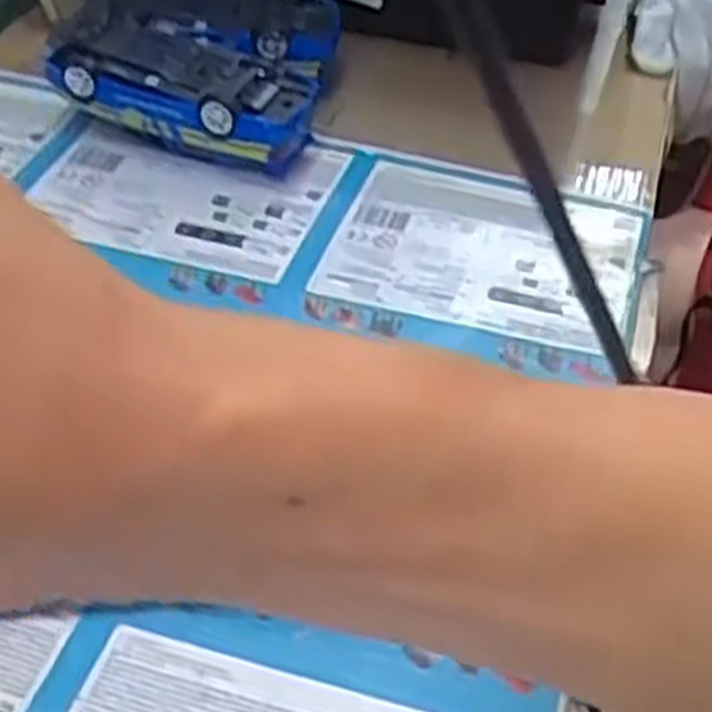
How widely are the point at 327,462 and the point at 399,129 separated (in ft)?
1.839

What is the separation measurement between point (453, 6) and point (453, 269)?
0.241m

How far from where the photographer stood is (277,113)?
53.9 centimetres

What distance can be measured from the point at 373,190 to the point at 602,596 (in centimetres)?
35.1

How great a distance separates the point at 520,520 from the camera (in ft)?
0.686

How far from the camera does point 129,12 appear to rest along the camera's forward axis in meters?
0.603

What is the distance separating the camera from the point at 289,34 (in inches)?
23.45

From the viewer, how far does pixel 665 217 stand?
1.789 meters

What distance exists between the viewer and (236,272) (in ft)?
1.647

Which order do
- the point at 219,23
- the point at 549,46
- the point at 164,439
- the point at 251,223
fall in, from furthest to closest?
the point at 549,46
the point at 219,23
the point at 251,223
the point at 164,439

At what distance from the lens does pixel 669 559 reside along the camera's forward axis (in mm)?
233

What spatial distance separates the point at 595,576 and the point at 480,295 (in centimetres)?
27.3

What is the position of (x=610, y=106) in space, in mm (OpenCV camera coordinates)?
(139, -136, 621)

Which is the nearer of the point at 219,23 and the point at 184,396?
the point at 184,396

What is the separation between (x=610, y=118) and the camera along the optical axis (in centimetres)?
62.3

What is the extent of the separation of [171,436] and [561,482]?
0.295 feet

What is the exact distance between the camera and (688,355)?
54.00 inches

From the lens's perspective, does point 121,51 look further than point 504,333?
Yes

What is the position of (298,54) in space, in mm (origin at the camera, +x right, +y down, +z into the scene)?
(-30, -159, 605)

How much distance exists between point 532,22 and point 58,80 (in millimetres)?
284

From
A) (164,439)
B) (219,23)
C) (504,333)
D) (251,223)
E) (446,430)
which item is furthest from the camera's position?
(219,23)

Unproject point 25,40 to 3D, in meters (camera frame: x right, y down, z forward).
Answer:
(-0.193, -0.184, 0.674)

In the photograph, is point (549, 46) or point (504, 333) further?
point (549, 46)
